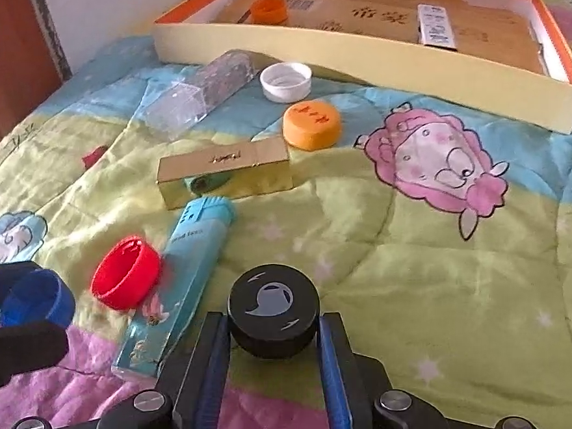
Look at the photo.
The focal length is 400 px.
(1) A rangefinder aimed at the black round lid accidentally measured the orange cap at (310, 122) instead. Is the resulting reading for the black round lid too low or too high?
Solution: too high
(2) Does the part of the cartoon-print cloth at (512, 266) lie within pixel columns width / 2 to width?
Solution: yes
